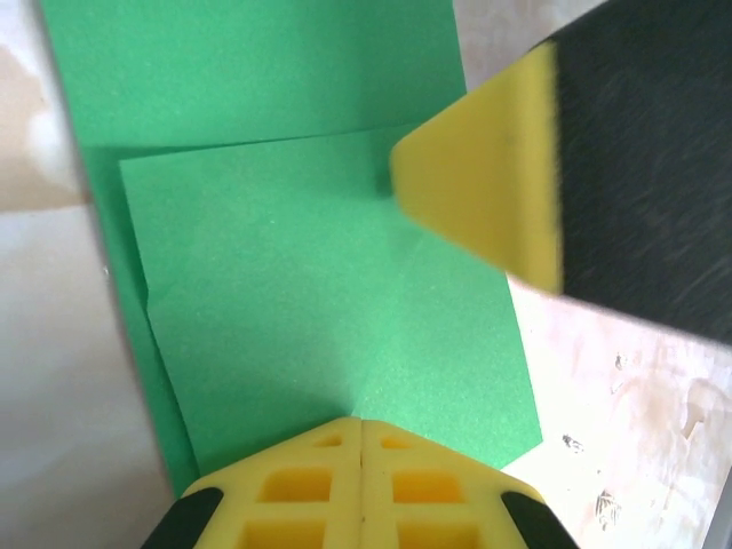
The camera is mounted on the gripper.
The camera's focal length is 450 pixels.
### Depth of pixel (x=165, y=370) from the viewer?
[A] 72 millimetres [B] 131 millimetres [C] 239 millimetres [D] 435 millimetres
A

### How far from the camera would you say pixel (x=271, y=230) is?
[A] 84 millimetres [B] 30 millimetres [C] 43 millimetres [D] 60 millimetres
A

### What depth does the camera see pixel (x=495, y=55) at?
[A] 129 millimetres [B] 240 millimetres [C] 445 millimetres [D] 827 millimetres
A

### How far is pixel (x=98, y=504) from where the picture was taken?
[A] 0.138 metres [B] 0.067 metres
B

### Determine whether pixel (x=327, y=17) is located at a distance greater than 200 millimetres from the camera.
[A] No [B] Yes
A

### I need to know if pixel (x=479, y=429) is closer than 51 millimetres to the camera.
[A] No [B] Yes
A

